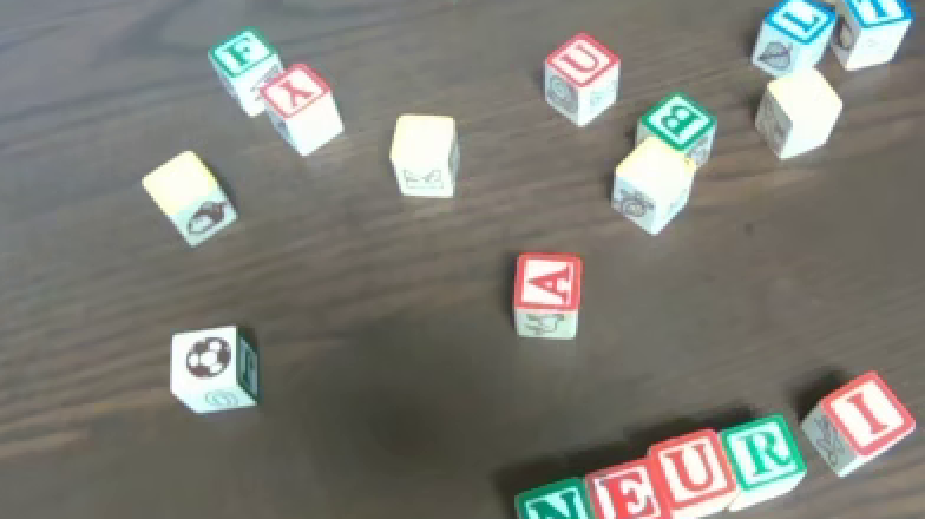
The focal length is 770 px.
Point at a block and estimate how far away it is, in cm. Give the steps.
Location: (857, 423)
Endpoints: (819, 452), (893, 397)
Apparent span = √((893 - 819)² + (452 - 397)²) = 92 px
True span ≈ 3.9 cm
Depth = focal length · true span / apparent span = 770 · 3.9 / 92 = 32.6 cm
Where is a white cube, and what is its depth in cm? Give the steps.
Location: (801, 22)
Endpoints: (763, 22), (822, 51)
Apparent span = √((822 - 763)² + (51 - 22)²) = 66 px
True span ≈ 3.6 cm
Depth = focal length · true span / apparent span = 770 · 3.6 / 66 = 42.0 cm
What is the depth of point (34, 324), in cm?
39.5
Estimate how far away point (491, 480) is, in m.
0.353
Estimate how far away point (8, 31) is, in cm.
47.8
